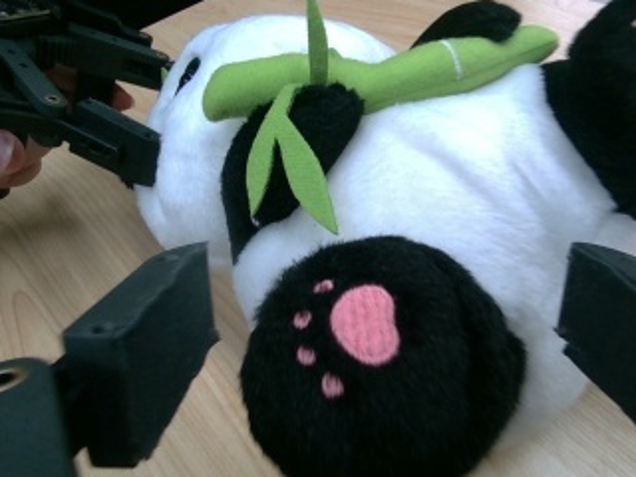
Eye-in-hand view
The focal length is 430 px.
> Which one is less deep in the scene, point column 507, row 207 or point column 633, row 360?
Point column 633, row 360, I think.
> Which sits in front relative to the camera, point column 181, row 154 or point column 60, row 309?
I'd say point column 181, row 154.
> From this vantage point, how far off is point column 255, row 213? (Unit: centimetres)
About 13.2 cm from the camera.
> From where this photo was taken, how far away is point column 130, row 251? (Unit: centimetres)
It's roughly 26.1 cm from the lens.
> What's the depth of point column 589, row 315 in this frame? (Unit: centimetres)
Estimated at 7.7 cm.
> Point column 633, row 360 and point column 255, row 213: distance? (Unit: centimetres)
I get 10.0 cm.
